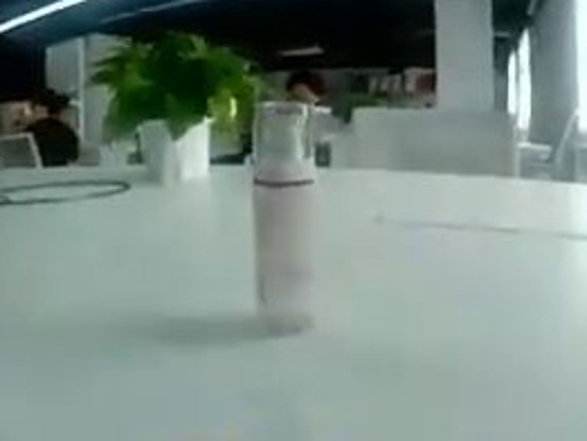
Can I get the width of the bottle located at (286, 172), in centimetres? About 3.0 cm across.
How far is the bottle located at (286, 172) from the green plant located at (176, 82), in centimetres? About 71.0 cm.
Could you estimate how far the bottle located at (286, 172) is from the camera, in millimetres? About 239 mm.
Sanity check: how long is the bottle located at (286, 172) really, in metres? About 0.122 m.
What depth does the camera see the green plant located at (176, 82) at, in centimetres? The camera is 85.4 cm from the green plant located at (176, 82).
